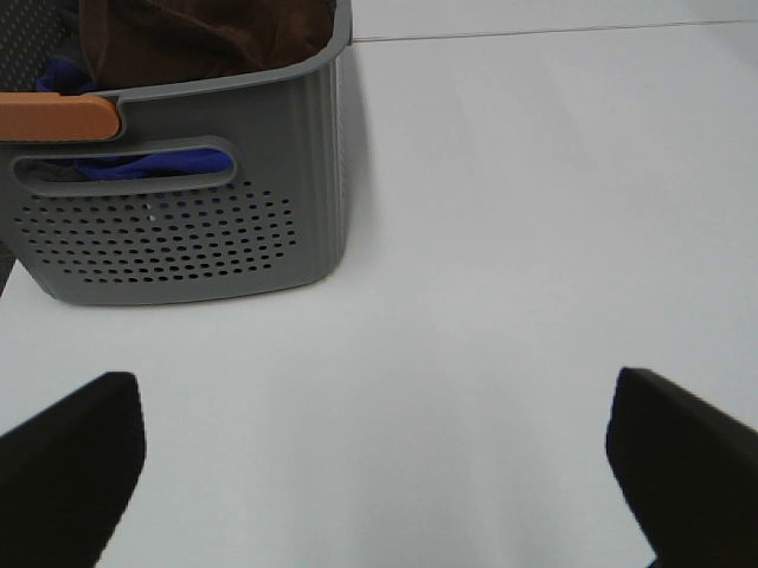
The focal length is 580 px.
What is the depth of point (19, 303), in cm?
45.2
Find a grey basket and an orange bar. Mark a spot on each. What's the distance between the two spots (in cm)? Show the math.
Grey basket: pixel (179, 237), depth ≈ 38.3 cm
Orange bar: pixel (53, 116), depth ≈ 29.5 cm
Difference in the image plane ≈ 6.6 cm
Depth difference = 38.3 − 29.5 = 8.8 cm
Distance = √(difference in the image plane² + depth difference²) = √(6.6² + 8.8²) = 11.0 cm
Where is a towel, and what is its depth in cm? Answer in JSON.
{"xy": [203, 28], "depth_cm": 49.0}
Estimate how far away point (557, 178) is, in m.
0.529
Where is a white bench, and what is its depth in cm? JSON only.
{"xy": [509, 237], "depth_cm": 48.4}
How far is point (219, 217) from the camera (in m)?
0.374
